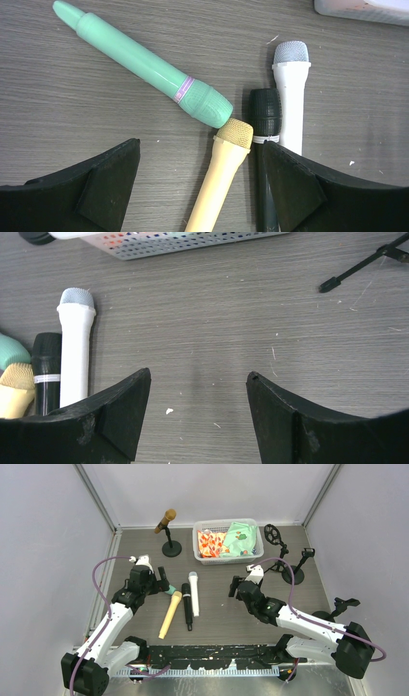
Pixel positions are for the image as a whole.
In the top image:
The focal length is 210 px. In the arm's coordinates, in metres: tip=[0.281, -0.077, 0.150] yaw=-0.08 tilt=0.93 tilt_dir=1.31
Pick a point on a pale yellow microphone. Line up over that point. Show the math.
Pale yellow microphone: at (219, 169)
Spot straight below the gripper: (179, 133)
Offset right in the picture ≈ 0.047 m
Offset up in the picture ≈ -0.043 m
Picture right, in the arm's axes = (cos(yaw), sin(yaw)) = (cos(-0.08), sin(-0.08)) = (0.997, -0.080)
Picture up, in the arm's axes = (-sin(yaw), cos(yaw)) = (0.080, 0.997)
Move = offset right × picture right + offset up × picture up = 0.047 × (0.997, -0.080) + (-0.043) × (0.080, 0.997) = (0.043, -0.047) m
New position = tip + move = (0.281, -0.077) + (0.043, -0.047) = (0.324, -0.124) m
Distance to move = √(0.043² + (-0.047)²) = 0.064 m
Lined up before the move (within 0.02 m)? 0.064 ≥ 0.02, so no
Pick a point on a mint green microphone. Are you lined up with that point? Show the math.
Mint green microphone: at (144, 60)
Spot straight below the gripper: (179, 133)
Offset right in the picture ≈ -0.043 m
Offset up in the picture ≈ 0.086 m
Picture right, in the arm's axes = (cos(yaw), sin(yaw)) = (cos(-0.08), sin(-0.08)) = (0.997, -0.080)
Picture up, in the arm's axes = (-sin(yaw), cos(yaw)) = (0.080, 0.997)
Move = offset right × picture right + offset up × picture up = -0.043 × (0.997, -0.080) + 0.086 × (0.080, 0.997) = (-0.036, 0.089) m
New position = tip + move = (0.281, -0.077) + (-0.036, 0.089) = (0.245, 0.012) m
Distance to move = √((-0.036)² + 0.089²) = 0.096 m
Lined up (within 0.02 m)? 0.096 ≥ 0.02, so no
